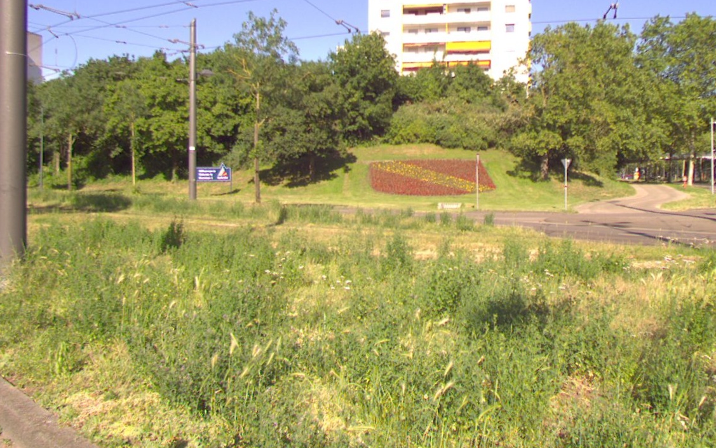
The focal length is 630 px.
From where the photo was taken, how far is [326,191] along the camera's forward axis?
1800 inches

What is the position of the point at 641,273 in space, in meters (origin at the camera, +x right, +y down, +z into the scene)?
(4.26, 0.73, 9.33)

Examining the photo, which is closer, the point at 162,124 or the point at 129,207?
the point at 129,207

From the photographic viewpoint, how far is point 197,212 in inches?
891

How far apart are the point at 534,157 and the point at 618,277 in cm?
4339

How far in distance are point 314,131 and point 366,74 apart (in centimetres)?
1037

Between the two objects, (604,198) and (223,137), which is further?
(223,137)

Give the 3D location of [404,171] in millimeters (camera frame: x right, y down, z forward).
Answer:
(3567, -3937, 48311)

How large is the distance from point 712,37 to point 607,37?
11.0 metres

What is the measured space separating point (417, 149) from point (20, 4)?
46.8 metres

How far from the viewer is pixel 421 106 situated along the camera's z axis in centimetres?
5748

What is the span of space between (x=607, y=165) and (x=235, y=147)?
36.5 meters

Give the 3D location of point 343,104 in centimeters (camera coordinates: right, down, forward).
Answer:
(-119, -962, 5194)

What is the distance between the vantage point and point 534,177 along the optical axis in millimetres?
47527

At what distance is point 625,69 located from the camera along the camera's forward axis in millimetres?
69589

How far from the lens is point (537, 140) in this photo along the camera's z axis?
46.3m

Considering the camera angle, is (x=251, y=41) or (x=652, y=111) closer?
(x=251, y=41)

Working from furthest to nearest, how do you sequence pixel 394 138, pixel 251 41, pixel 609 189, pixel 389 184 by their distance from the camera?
1. pixel 394 138
2. pixel 609 189
3. pixel 389 184
4. pixel 251 41

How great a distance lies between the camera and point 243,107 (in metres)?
55.8

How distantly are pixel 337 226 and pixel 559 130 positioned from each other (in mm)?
37585

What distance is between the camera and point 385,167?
163 feet

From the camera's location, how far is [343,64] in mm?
53328

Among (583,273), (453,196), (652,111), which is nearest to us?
(583,273)
